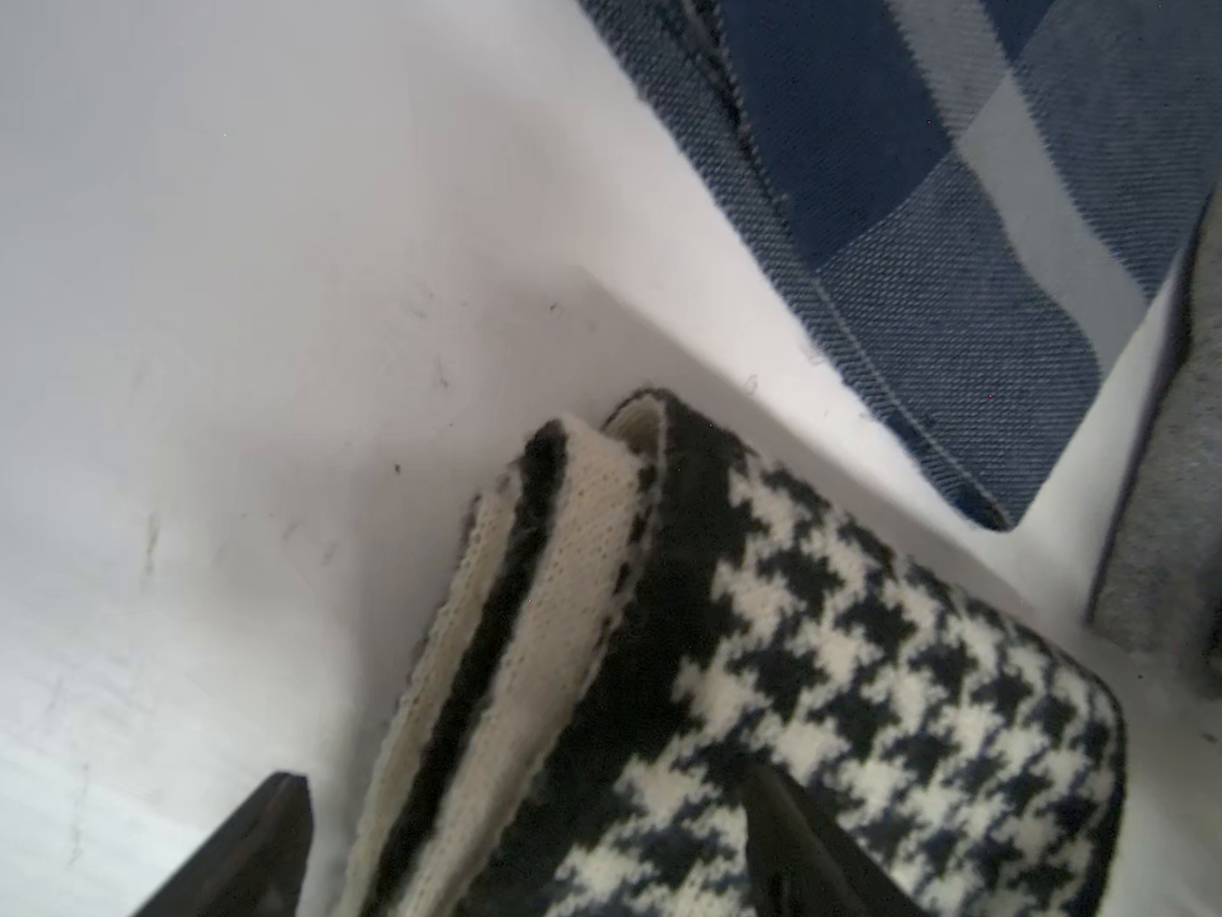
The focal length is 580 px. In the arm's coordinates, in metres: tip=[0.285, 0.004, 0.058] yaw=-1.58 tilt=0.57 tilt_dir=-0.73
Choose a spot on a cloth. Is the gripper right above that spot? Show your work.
Cloth: at (776, 643)
Where the gripper would land: (514, 767)
Gap right in the image ≈ 0.054 m
Gap up in the image ≈ 0.016 m
Image right, in the arm's axes = (cos(yaw), sin(yaw)) = (cos(-1.58), sin(-1.58)) = (-0.009, -1.000)
Image up, in the arm's axes = (-sin(yaw), cos(yaw)) = (1.000, -0.009)
Move = gap right × image right + gap up × image up = 0.054 × (-0.009, -1.000) + 0.016 × (1.000, -0.009) = (0.016, -0.054) m
Target = tip + move = (0.285, 0.004) + (0.016, -0.054) = (0.301, -0.050) m
Length of the move = √(0.016² + (-0.054)²) = 0.056 m
Lined up (within 0.02 m)? 0.056 ≥ 0.02, so no
